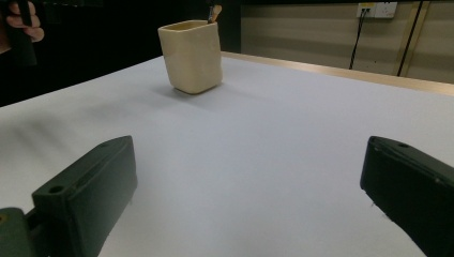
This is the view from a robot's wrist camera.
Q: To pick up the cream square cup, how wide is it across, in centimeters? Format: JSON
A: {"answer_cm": 9.5}
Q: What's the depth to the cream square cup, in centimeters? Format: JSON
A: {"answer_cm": 37.5}
